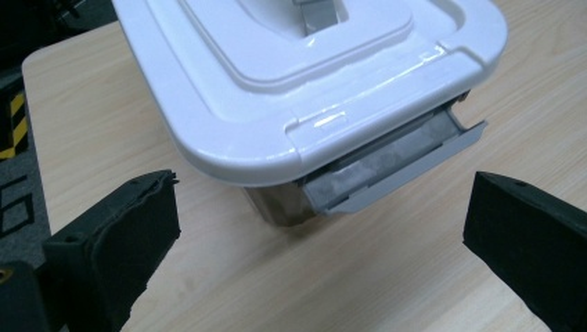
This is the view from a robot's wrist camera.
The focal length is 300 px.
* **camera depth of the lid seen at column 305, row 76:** 132 millimeters
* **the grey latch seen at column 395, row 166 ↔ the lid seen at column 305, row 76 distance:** 59 millimeters
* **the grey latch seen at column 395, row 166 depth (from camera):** 141 millimeters
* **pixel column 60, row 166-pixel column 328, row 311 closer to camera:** Pixel column 328, row 311
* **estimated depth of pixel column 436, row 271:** 216 millimeters
